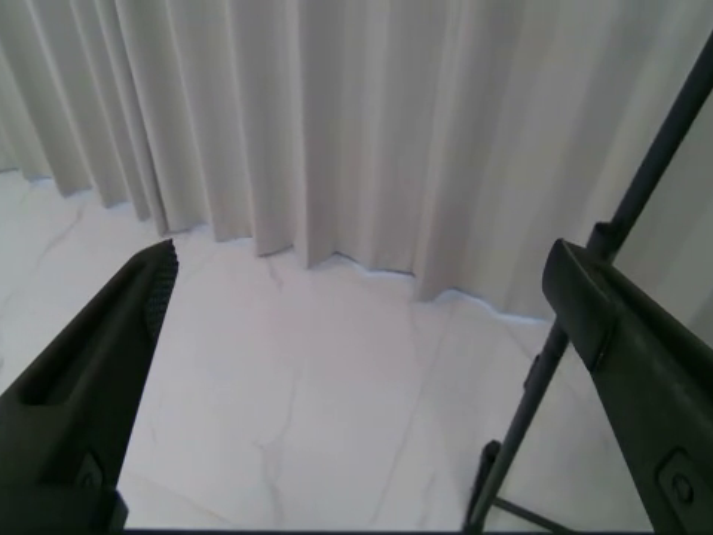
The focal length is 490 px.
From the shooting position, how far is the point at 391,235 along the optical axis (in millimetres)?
1377

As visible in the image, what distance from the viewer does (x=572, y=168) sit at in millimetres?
1111

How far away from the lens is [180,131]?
1360 mm

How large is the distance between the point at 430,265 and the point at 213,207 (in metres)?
0.682

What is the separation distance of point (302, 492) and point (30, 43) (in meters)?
1.514

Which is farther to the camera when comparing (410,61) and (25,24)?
(25,24)

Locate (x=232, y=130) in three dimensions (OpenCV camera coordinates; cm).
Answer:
(-34.3, -37.9, 130.6)

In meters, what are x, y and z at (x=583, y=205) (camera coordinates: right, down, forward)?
(0.532, -0.145, 1.168)

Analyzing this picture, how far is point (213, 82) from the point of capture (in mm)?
1220

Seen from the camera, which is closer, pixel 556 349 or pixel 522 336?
pixel 556 349

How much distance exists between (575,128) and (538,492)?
0.783 metres

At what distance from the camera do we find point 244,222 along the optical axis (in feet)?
5.013

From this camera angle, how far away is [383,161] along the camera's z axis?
1224 mm

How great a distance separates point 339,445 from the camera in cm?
108.3

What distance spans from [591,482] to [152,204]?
1.410 metres

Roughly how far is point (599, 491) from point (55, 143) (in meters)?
1.879

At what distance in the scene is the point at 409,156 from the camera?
1209 millimetres

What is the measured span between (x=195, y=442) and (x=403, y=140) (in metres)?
0.858

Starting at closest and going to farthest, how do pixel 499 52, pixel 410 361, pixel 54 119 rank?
pixel 499 52
pixel 410 361
pixel 54 119

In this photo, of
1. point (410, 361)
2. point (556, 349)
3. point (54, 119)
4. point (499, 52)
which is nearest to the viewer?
point (556, 349)

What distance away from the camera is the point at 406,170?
1.232 metres

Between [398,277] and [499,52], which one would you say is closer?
[499,52]

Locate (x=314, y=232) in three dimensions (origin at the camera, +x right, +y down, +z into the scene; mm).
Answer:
(-126, -101, 1407)
